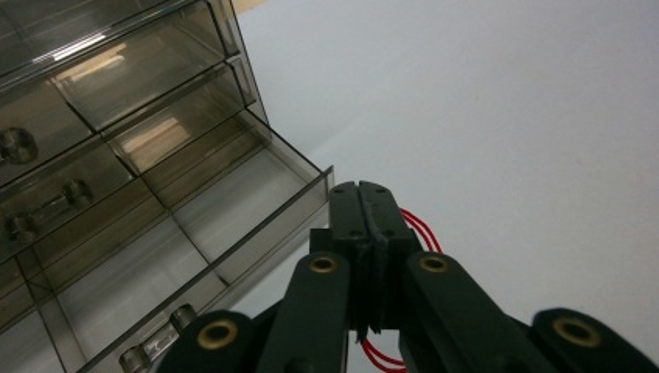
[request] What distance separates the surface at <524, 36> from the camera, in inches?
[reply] 11.2 inches
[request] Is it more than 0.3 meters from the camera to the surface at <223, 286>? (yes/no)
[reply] no
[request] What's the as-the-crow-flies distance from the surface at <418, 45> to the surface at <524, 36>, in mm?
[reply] 90 millimeters
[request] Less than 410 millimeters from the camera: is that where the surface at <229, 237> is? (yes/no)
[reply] yes
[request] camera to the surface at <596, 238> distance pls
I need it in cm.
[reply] 17.9 centimeters
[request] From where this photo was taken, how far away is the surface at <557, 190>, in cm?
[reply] 19.8 centimeters
